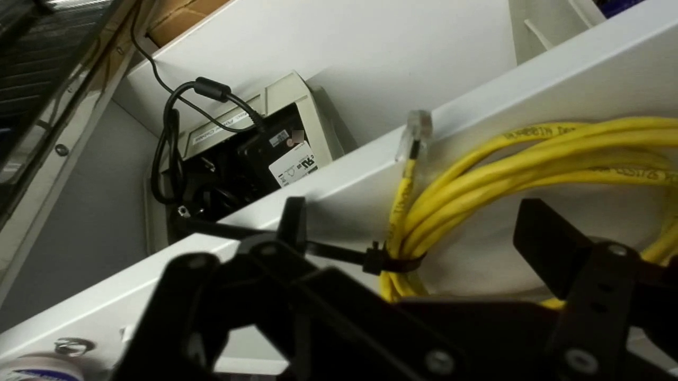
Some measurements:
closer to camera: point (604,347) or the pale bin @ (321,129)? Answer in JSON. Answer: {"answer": "point (604,347)"}
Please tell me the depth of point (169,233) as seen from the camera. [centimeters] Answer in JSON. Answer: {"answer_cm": 41.1}
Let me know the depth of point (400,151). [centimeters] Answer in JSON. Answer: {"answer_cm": 15.2}
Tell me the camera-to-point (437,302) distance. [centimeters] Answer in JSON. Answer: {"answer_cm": 9.5}
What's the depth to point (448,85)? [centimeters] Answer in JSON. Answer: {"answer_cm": 53.4}
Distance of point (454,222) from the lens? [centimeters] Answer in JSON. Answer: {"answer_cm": 15.8}
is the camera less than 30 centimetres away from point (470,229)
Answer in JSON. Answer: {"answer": true}
